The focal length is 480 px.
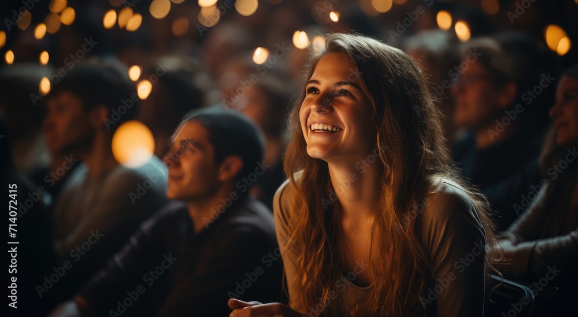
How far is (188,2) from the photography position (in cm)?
644

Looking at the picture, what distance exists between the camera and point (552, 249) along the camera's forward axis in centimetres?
236

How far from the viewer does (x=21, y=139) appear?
345 cm

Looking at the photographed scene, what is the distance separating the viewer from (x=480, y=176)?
3154 millimetres

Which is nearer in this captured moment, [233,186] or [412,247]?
[412,247]

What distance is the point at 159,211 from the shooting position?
2.82 metres

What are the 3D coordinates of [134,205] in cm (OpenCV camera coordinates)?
(-94, 28, 291)

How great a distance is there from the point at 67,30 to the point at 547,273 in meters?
4.91

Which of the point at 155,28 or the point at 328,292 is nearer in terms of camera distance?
the point at 328,292

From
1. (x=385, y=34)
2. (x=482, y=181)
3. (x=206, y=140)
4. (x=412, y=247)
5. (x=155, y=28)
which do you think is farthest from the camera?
(x=155, y=28)

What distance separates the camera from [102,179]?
309 cm

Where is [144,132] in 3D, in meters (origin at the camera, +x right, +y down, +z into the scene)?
(-1.06, -0.19, 3.49)

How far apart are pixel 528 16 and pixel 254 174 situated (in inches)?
116

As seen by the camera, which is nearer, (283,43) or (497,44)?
(497,44)

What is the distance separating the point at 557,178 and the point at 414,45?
5.22 feet

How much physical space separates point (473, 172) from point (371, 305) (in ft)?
5.94

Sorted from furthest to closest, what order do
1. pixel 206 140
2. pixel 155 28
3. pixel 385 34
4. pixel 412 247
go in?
pixel 155 28 > pixel 385 34 > pixel 206 140 > pixel 412 247

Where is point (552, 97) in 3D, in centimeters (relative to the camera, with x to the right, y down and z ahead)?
(181, -42, 329)

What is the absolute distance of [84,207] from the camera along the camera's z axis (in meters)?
3.04

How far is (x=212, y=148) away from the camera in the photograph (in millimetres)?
2541

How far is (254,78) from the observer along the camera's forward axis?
4.21m

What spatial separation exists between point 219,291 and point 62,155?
1.65 m

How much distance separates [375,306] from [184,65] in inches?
120
